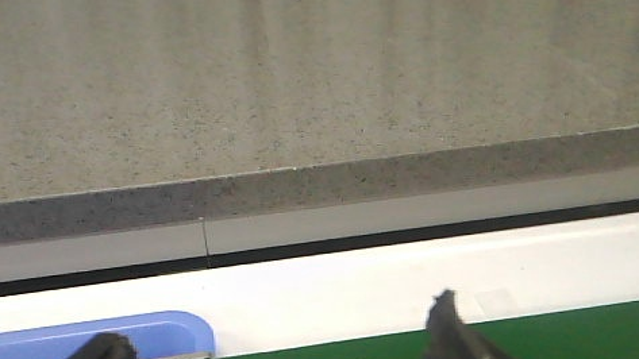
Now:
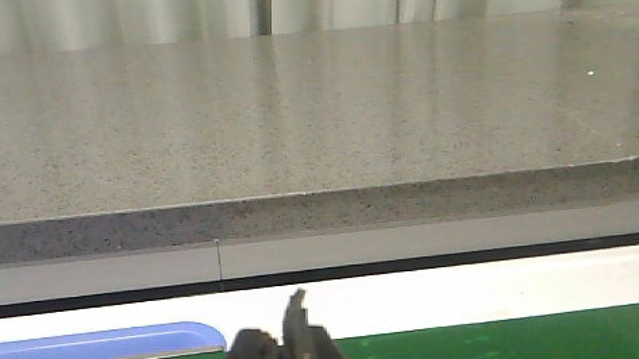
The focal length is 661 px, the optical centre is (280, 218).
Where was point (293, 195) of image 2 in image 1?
[283, 170]
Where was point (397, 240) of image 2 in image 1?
[393, 213]
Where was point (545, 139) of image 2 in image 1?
[551, 100]
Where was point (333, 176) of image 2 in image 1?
[325, 146]
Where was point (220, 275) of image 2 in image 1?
[207, 251]
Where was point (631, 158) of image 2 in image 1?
out of view
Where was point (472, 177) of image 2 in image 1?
[474, 148]
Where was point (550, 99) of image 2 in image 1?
[557, 47]
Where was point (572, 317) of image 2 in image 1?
[579, 317]
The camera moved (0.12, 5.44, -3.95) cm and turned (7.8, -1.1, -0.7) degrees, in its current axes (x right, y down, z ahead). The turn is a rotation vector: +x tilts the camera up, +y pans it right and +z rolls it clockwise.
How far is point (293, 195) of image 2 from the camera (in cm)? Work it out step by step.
Same point in image 1: (283, 170)
Lens distortion: small
Corrected for the turn = (283, 170) rotated by (-7.8, 1.1, 0.7) degrees = (296, 260)
Parallax in y = 260 - 195 = 65 px
Pixels from centre = 260 - 218 = 42 px
Depth = (focal length * move down - pixels from centre * move ahead) / parallax = (661 * 5.44 - 42 * (-3.95)) / 65 = (3595.84 - (-165.9)) / 65 = 3761.74 / 65 = 57.9 cm
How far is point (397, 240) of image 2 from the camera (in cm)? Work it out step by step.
Same point in image 1: (393, 213)
Lens distortion: small
Corrected for the turn = (393, 213) rotated by (-7.8, 1.1, 0.7) degrees = (407, 305)
Parallax in y = 305 - 240 = 65 px
Pixels from centre = 305 - 218 = 87 px
Depth = (focal length * move down - pixels from centre * move ahead) / parallax = (661 * 5.44 - 87 * (-3.95)) / 65 = (3595.84 - (-343.65)) / 65 = 3939.49 / 65 = 60.6 cm
